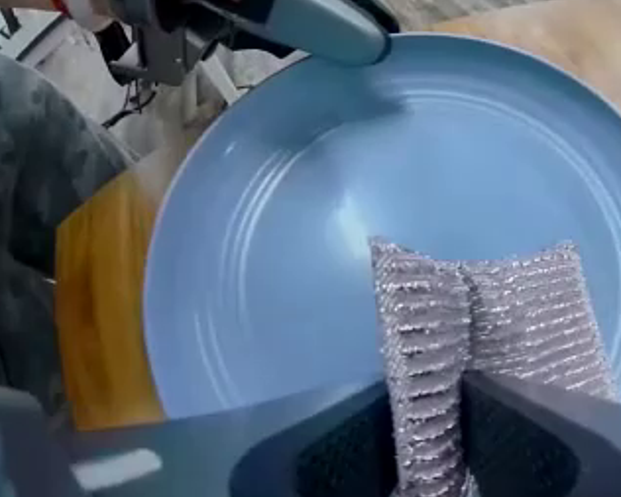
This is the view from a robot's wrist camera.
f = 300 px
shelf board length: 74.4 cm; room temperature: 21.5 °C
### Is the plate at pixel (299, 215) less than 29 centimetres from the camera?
yep

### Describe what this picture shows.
A dark gripper holds a shiny, ribbed, silvery scrubbing pad over a round blue plate on a wooden surface, with another piece of robotic equipment at the top.

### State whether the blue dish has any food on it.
The blue dish has no food on it.

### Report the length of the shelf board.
The shelf board is 74.4 cm long.

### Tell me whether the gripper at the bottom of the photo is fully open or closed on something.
The gripper is closed on a silvery, ribbed piece of material.

